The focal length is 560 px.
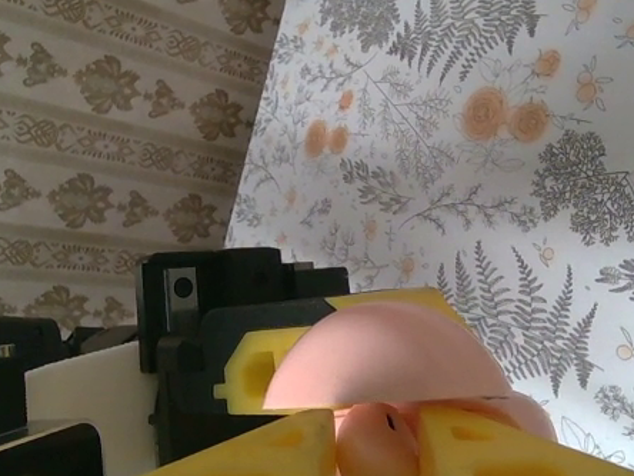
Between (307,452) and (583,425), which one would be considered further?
(583,425)

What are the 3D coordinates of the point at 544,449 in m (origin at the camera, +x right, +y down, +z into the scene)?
(0.030, 0.028, 0.072)

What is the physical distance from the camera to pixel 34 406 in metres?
0.145

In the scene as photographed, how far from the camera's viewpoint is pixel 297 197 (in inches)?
23.14

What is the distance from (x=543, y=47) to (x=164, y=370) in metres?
0.324

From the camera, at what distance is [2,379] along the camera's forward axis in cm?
12.9

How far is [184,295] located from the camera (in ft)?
0.554

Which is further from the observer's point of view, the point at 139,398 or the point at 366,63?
the point at 366,63

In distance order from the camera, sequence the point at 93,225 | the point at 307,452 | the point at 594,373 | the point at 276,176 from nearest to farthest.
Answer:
the point at 307,452
the point at 594,373
the point at 276,176
the point at 93,225

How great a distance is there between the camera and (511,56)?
378mm

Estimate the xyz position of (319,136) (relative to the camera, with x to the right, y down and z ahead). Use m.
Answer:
(0.003, -0.103, 0.568)

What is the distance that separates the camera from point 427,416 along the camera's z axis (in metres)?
0.084

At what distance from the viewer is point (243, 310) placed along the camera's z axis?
13.7 cm

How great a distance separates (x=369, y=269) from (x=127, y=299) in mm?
400

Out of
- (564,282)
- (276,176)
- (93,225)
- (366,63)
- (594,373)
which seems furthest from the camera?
(93,225)

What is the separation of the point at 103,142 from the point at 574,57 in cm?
54.0

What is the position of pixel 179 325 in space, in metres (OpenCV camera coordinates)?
(-0.040, 0.025, 0.167)

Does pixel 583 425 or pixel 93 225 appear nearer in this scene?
pixel 583 425

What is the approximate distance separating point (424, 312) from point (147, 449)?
0.107m

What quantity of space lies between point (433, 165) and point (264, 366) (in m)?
0.323

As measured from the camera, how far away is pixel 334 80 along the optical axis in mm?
558

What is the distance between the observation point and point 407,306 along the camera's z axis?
9.5cm

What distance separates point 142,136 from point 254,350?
618 millimetres
